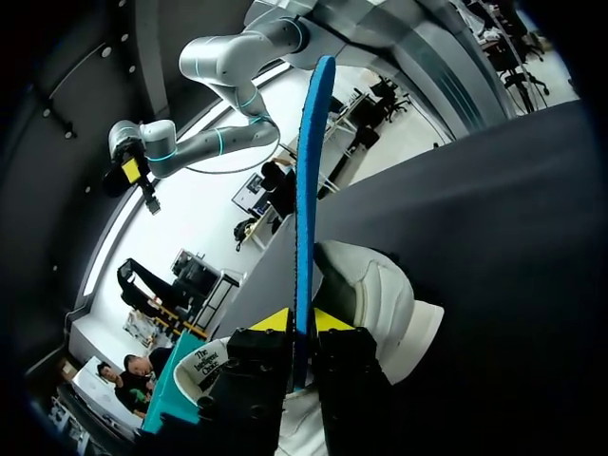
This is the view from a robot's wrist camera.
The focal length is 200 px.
| the surface at (234, 91) depth from viewpoint (m) | 0.46 |
| range to the surface at (273, 217) (m) | 2.68 |
| the surface at (373, 287) camera range (m) | 0.12 |
